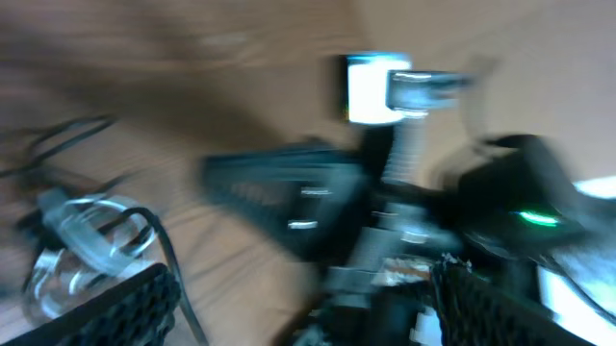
How far is the green light from where the fingertips are? [inches]

Around 6 in to the green light.

